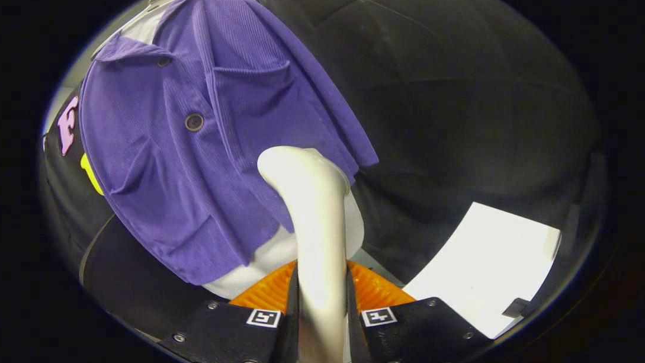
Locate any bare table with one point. Not in the image
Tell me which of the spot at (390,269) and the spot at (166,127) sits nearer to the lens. The spot at (166,127)
